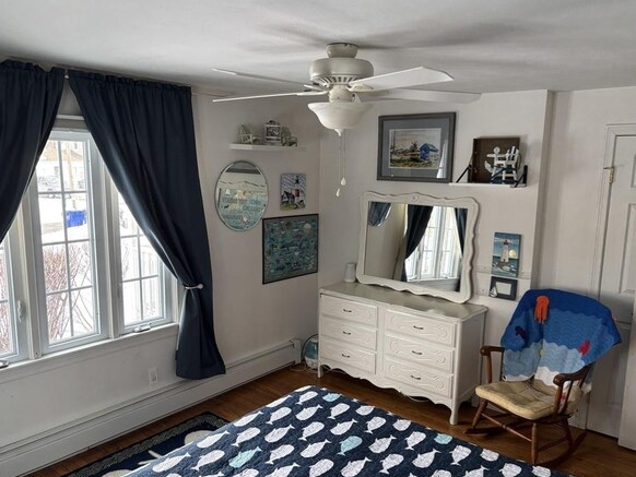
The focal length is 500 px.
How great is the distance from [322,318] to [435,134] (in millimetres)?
1789

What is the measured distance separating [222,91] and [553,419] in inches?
127

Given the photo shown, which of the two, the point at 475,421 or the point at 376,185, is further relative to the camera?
the point at 376,185

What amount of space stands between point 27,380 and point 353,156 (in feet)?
9.92

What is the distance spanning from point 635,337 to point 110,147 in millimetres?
3591

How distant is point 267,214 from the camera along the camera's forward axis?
4.34 m

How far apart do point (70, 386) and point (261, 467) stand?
168 centimetres

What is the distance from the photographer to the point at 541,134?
3.52 meters

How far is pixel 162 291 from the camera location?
3738 millimetres

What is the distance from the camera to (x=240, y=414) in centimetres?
380

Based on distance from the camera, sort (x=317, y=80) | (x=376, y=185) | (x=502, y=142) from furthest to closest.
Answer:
(x=376, y=185)
(x=502, y=142)
(x=317, y=80)

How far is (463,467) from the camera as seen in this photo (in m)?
2.17

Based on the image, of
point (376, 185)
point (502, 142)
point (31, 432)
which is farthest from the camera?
point (376, 185)

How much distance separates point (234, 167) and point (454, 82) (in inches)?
70.0

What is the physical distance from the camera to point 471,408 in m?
3.93

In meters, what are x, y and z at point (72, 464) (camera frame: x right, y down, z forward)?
(-1.52, 1.40, 3.12)

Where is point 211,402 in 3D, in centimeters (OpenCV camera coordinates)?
(-84, 130, 398)

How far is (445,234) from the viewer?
4.03 meters

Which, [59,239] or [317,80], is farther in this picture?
[59,239]

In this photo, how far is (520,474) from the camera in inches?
83.4

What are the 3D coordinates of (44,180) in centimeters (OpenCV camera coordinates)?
(-164, -35, 304)

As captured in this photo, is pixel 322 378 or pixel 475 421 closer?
pixel 475 421

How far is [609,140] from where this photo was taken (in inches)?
132
